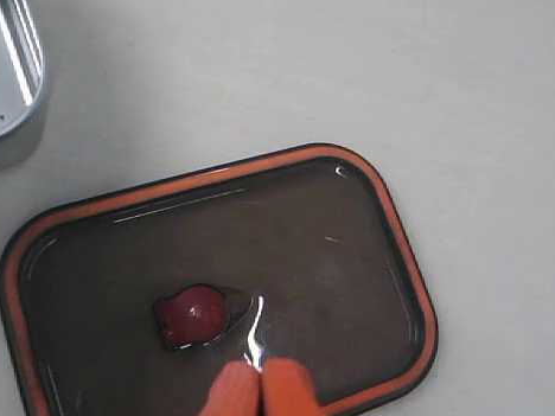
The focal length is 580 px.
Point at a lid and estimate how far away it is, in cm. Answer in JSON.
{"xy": [276, 255], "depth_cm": 33.4}
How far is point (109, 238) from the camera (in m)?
0.318
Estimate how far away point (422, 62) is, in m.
0.386
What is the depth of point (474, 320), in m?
0.351
